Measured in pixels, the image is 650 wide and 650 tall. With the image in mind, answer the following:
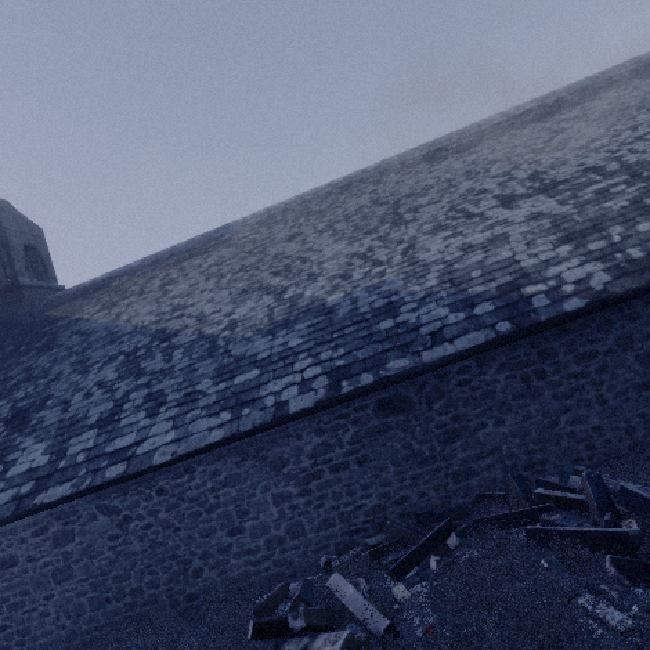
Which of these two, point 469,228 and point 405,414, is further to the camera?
point 469,228

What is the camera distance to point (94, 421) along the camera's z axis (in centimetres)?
991

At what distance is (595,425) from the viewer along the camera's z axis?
270 inches

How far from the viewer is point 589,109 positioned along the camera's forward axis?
11.8 meters

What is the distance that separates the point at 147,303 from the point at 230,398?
19.1ft

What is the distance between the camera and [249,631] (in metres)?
5.92

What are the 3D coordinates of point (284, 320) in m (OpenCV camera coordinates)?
(-0.86, -0.12, 9.81)

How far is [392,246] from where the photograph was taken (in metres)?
10.2

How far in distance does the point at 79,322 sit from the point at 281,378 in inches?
333

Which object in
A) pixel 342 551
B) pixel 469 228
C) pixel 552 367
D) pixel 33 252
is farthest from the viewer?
pixel 33 252

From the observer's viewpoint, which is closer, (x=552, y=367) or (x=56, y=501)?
(x=552, y=367)

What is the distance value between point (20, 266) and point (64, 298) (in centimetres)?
193

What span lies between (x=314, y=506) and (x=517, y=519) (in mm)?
3333

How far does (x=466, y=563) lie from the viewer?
5.81m

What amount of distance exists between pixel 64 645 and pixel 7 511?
8.64 feet

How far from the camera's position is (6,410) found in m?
11.8

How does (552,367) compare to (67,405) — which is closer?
(552,367)

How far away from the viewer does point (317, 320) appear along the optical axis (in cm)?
933

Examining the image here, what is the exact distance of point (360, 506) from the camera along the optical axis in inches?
301

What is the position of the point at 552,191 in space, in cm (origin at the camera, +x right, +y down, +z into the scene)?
(510, -299, 938)

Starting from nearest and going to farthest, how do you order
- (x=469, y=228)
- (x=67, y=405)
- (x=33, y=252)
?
(x=469, y=228)
(x=67, y=405)
(x=33, y=252)

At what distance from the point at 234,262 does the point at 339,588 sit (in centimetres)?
912

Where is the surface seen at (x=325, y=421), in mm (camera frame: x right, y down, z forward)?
(40, 1658, 7806)
